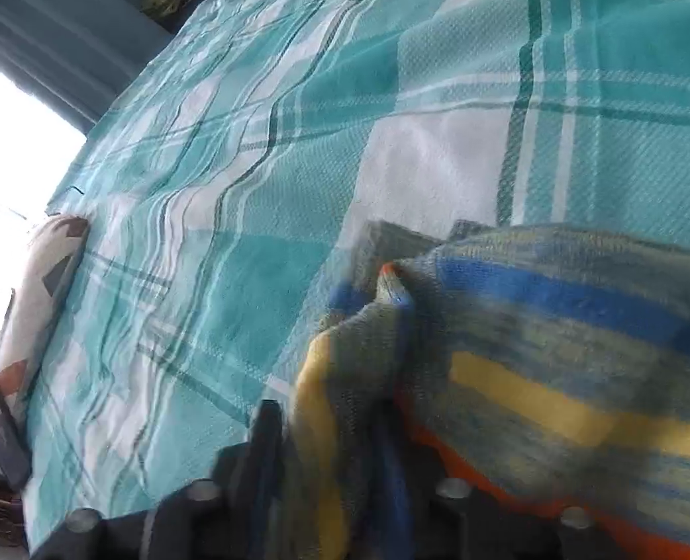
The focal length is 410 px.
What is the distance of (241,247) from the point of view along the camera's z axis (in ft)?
0.701

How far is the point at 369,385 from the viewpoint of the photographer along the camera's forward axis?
0.107 meters

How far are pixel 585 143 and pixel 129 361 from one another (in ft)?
0.943

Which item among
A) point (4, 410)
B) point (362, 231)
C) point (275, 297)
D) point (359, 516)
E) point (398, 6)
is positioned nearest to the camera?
point (359, 516)

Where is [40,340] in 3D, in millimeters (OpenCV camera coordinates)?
(-388, 71, 411)

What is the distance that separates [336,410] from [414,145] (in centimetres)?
12.1

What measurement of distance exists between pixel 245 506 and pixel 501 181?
13.3 cm

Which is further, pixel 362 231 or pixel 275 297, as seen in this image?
pixel 275 297

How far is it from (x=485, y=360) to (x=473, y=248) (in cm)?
3.2

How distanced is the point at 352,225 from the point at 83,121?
189.6 centimetres

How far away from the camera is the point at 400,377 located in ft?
0.385

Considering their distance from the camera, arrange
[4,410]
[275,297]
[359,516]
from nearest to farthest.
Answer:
[359,516], [275,297], [4,410]

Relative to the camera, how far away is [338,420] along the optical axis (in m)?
0.102

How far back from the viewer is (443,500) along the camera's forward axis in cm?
6.8

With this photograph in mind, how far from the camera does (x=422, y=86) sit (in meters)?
0.185

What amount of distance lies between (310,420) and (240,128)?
0.252 metres

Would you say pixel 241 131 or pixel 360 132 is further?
pixel 241 131

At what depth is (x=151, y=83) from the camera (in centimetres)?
75.1

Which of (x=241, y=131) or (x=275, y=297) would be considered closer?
(x=275, y=297)

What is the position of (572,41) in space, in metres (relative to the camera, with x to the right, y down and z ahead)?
(0.102, -0.107, 0.137)

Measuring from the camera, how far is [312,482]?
9.7 cm

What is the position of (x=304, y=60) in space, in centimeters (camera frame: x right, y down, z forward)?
(-2.9, -17.1, 28.2)

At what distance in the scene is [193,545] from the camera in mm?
56
